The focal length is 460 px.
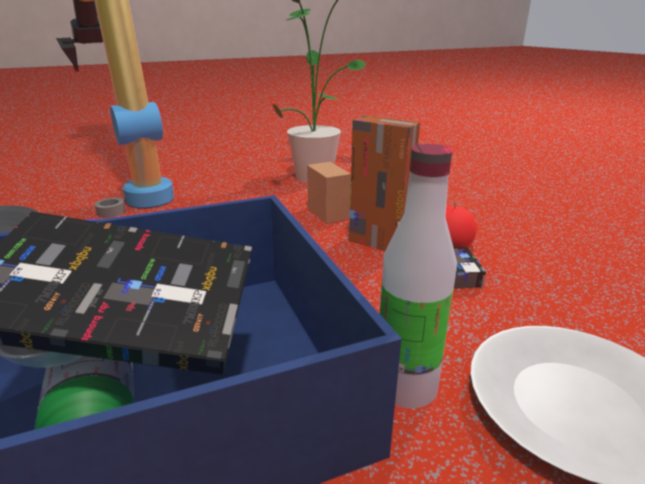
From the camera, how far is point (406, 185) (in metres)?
0.638

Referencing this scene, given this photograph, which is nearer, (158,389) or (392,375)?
(392,375)

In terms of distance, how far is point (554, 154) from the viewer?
3.816 feet

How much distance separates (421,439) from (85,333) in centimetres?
27.8

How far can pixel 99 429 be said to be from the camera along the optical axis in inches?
10.00

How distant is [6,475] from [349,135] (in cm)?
120.9

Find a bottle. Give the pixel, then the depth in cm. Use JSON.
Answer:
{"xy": [421, 277], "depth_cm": 35.5}

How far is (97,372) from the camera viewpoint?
0.359 meters

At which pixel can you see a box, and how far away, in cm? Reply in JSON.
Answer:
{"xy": [328, 192], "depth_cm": 75.5}

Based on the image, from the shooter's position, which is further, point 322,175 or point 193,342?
point 322,175

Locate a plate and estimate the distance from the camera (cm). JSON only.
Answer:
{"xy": [567, 399], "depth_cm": 42.1}

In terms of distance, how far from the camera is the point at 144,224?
51.1 cm

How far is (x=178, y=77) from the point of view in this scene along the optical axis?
2506 millimetres

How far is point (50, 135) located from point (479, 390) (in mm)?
1378

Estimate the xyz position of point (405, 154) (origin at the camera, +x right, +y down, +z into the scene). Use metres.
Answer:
(0.110, -0.117, 0.612)

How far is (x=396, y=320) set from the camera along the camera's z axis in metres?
0.382

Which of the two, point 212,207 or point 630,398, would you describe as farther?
point 212,207

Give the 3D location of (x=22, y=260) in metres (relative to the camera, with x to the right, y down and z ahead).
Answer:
(-0.242, 0.015, 0.369)

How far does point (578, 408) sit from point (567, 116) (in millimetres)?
1452

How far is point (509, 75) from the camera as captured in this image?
8.614 ft
